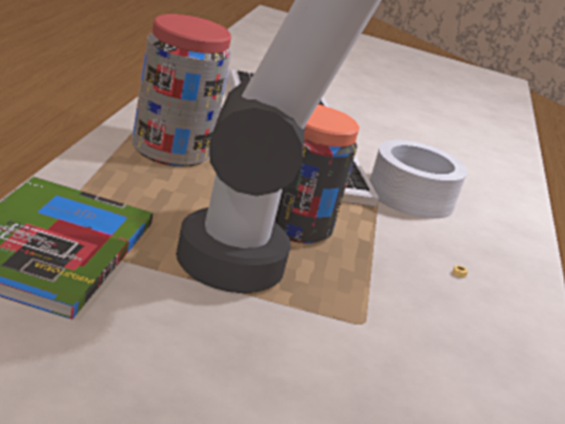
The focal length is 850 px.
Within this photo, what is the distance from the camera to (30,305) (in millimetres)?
633

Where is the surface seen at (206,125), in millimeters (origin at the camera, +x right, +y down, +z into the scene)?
(-80, -91, 895)

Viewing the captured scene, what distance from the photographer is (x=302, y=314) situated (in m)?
0.709

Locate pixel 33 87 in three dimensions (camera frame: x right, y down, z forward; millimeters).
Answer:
(-783, -392, 2678)

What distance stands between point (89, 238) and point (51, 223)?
38 millimetres

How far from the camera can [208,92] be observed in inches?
34.46

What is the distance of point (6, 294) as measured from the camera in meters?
0.636

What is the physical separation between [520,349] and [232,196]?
28.4 cm

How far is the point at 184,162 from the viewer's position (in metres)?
0.903

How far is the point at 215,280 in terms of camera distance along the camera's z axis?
2.309ft

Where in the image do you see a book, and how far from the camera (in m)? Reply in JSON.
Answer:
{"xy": [43, 247], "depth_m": 0.686}

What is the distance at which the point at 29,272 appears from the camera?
0.650 meters

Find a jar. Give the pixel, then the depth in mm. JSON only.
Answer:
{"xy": [180, 90], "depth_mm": 863}

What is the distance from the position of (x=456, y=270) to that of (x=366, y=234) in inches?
3.90

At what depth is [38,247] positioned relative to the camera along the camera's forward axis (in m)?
0.685

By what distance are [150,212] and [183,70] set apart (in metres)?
0.161
